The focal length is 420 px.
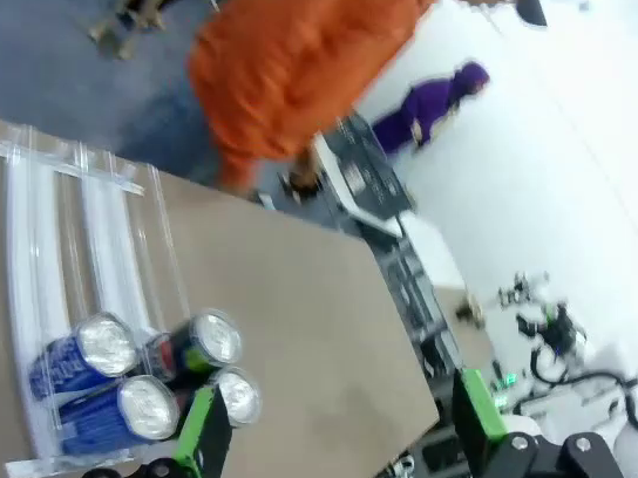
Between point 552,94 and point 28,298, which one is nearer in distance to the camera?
point 28,298

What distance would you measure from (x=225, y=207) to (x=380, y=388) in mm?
534

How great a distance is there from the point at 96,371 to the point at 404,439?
31.95 inches

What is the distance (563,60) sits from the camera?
3.77 m

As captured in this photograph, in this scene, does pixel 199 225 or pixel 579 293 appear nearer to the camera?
pixel 199 225

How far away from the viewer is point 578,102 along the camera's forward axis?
367.6cm

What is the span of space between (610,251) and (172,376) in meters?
4.21

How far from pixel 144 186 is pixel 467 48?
15.587ft

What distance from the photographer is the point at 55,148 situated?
0.49 metres

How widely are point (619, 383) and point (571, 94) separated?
3.92 metres

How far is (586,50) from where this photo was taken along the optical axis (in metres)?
3.63

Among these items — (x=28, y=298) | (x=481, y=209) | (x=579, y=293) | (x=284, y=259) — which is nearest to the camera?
(x=28, y=298)

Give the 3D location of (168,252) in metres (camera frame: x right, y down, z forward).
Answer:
(-0.221, 0.018, 0.596)

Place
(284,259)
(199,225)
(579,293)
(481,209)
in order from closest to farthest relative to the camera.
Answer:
(199,225)
(284,259)
(579,293)
(481,209)

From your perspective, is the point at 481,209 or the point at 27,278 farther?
the point at 481,209

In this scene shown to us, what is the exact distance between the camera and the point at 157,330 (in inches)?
19.89

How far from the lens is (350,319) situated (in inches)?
38.94

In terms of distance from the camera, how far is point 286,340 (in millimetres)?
734

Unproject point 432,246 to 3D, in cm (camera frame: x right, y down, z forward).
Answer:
(82.1, 4.9, 300.0)

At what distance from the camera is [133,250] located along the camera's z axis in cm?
53.9

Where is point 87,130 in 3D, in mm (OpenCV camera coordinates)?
(-1064, -514, 1719)

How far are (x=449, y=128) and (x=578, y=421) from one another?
10.638 ft

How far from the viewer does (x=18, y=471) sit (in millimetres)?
266
